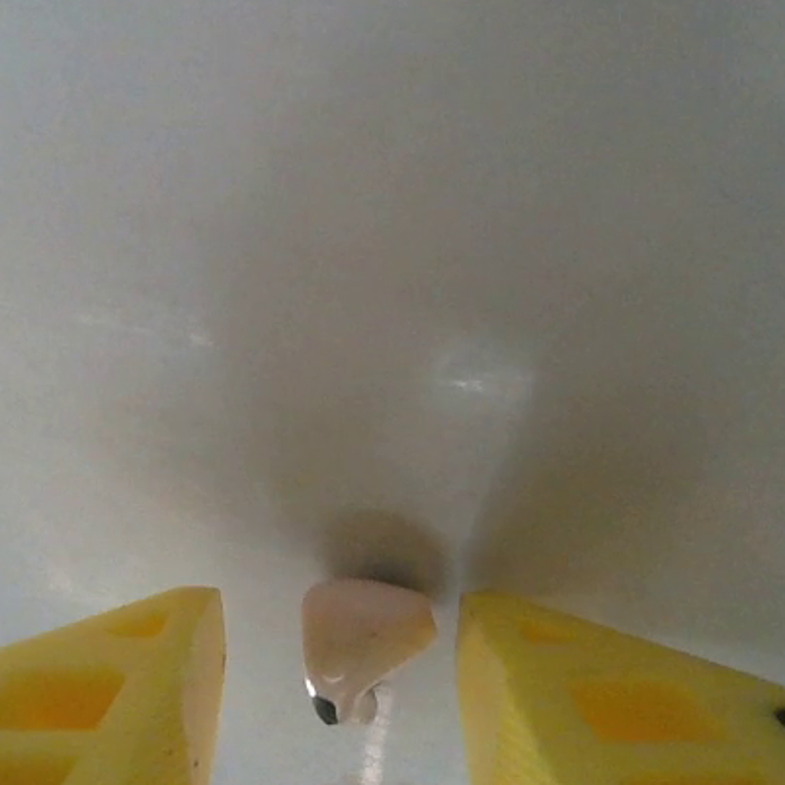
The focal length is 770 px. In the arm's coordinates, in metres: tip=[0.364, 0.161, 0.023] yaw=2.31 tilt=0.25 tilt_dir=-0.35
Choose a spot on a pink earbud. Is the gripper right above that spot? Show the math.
Pink earbud: at (364, 645)
Where the gripper would land: (340, 624)
Error right in the picture ≈ 0.003 m
Error up in the picture ≈ 0.001 m
Picture right, in the arm's axes = (cos(yaw), sin(yaw)) = (cos(2.31), sin(2.31)) = (-0.674, 0.739)
Picture up, in the arm's axes = (-sin(yaw), cos(yaw)) = (-0.739, -0.674)
Move = error right × picture right + error up × picture up = 0.003 × (-0.674, 0.739) + 0.001 × (-0.739, -0.674) = (-0.003, 0.002) m
Goal = tip + move = (0.364, 0.161) + (-0.003, 0.002) = (0.361, 0.163) m
Distance to move = √((-0.003)² + 0.002²) = 0.004 m
Lined up (within 0.02 m)? 0.004 < 0.02, so yes
